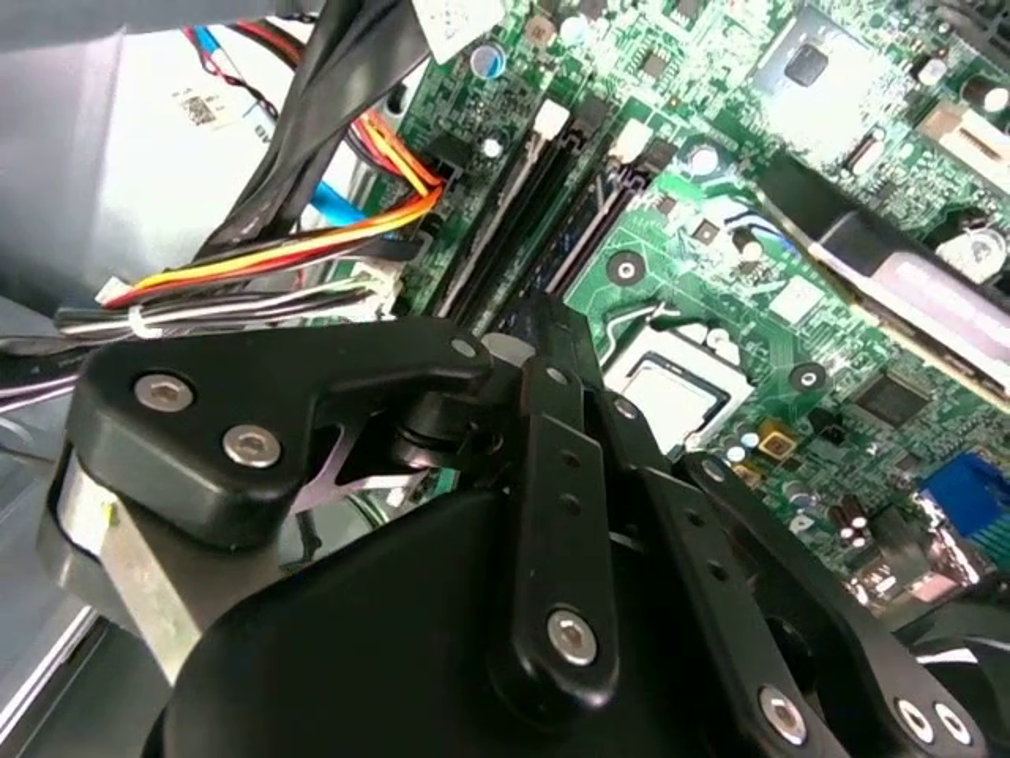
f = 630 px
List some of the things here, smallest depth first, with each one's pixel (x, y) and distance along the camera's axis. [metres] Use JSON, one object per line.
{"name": "multicolored cable bundle", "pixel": [377, 138], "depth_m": 0.141}
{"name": "green motherboard", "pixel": [660, 221], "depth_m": 0.188}

